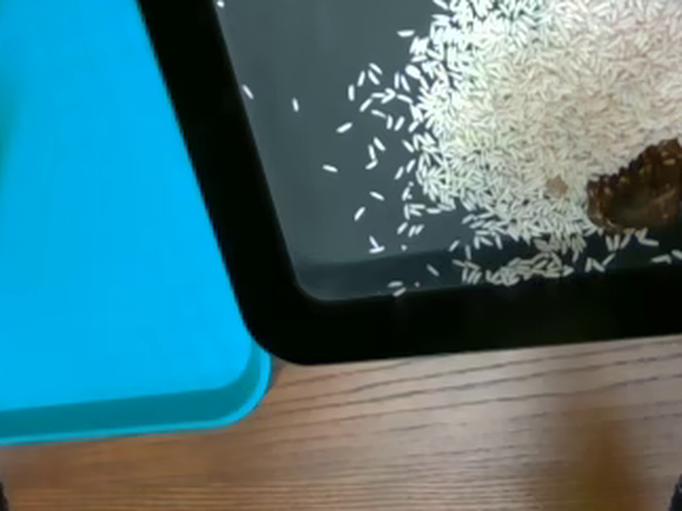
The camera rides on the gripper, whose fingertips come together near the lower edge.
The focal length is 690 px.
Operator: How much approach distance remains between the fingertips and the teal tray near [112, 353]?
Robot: ~243 mm
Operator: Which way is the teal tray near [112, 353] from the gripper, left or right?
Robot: left
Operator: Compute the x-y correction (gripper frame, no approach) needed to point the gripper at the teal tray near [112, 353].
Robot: left: 121 mm; down: 130 mm
